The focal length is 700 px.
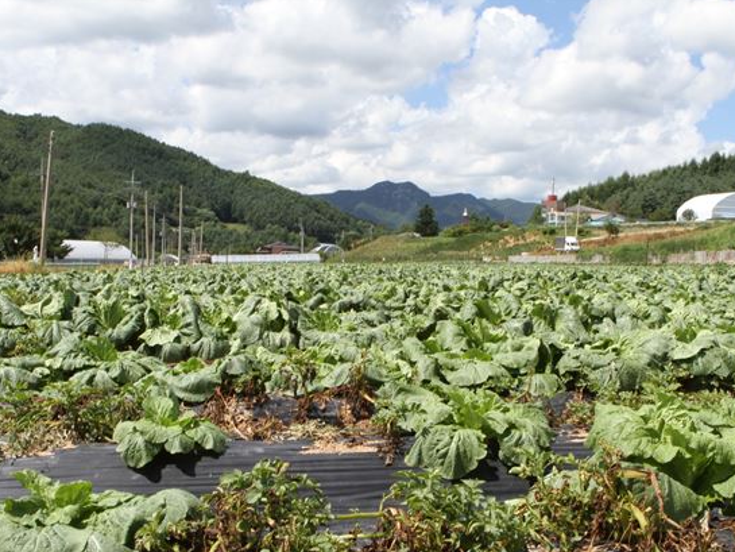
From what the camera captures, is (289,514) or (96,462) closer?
(289,514)

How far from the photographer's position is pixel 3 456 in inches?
162

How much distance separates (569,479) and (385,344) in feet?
9.66

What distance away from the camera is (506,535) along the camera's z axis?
9.27ft

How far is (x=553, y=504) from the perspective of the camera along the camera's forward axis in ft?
10.2

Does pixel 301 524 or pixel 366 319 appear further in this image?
pixel 366 319

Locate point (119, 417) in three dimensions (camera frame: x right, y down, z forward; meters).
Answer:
(-1.56, 0.89, 4.45)

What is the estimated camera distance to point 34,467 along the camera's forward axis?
13.1 ft

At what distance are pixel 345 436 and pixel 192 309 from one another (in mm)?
3078

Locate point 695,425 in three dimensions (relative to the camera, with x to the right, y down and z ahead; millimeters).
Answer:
(1679, 767, 3563)

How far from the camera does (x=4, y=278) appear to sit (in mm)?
18574

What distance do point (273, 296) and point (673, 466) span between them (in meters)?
6.17

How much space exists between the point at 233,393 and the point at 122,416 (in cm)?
90

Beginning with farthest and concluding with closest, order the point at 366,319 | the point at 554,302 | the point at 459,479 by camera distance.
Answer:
the point at 554,302 > the point at 366,319 > the point at 459,479

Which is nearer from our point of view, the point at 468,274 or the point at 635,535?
the point at 635,535

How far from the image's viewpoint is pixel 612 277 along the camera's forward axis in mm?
19555

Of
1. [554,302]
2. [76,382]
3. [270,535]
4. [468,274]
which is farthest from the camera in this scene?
[468,274]

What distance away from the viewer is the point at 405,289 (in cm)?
1281

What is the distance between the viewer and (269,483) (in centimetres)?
307

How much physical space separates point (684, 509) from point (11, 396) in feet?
13.1

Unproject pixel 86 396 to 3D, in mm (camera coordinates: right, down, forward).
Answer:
(-1926, 825, 4872)

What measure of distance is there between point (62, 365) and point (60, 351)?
0.89 feet

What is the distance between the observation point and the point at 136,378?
516cm
